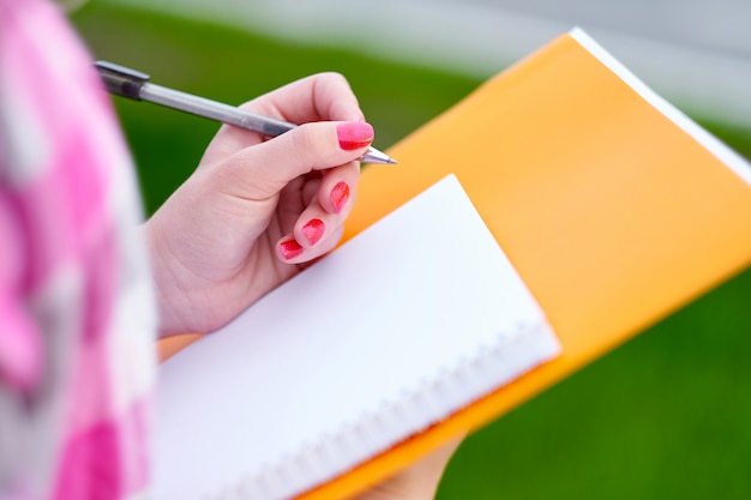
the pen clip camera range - 22.7 inches.
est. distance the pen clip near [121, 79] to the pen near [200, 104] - 1.5 inches.
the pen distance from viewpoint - 22.4 inches.
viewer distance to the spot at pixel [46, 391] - 14.7 inches.
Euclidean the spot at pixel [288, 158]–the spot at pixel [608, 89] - 5.4 inches.
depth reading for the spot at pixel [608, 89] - 22.0 inches.
